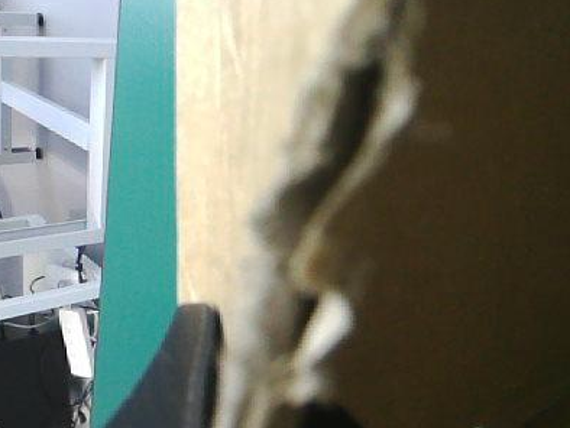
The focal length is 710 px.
Estimate the distance between the camera and the spot at [209, 343]. Report lengths in m. Digits only.
0.100
What distance separates the spot at [109, 272] from the camera? Report lengths in m. Digits only.
0.539
Nearer to camera: the spot at [16, 411], or the spot at [246, 330]?
spot at [246, 330]
Which sits closer to the camera, the spot at [115, 281] or the spot at [165, 357], in this frame?
spot at [165, 357]
How long would a straight line from the spot at [16, 411] to the spot at [209, 343] be? Report lengths in m. Digits only.
3.523
what is distance of the spot at [201, 402] to the camera
Report lengths in m. Digits only.
0.086
How much is the distance from the spot at [115, 281] to the spot at [246, 330]? Report lengths in m. Digits only.
0.451
